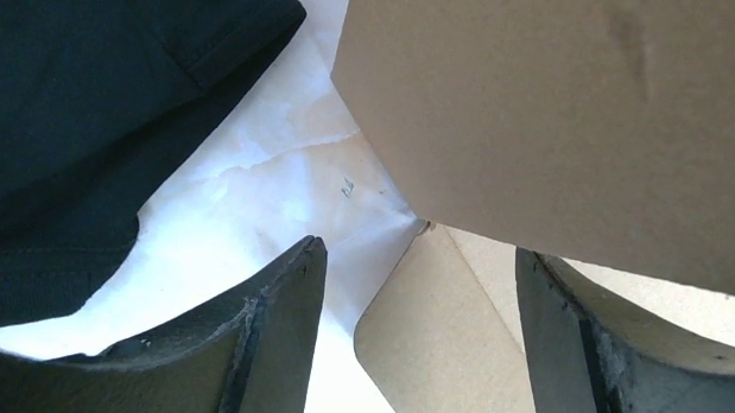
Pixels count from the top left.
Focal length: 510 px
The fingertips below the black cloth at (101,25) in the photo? Yes.
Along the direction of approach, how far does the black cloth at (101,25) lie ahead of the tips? The black cloth at (101,25): 5.2 cm.
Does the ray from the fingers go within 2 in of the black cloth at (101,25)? No
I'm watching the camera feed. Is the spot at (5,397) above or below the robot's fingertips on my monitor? In the photo, the spot at (5,397) is below the robot's fingertips.
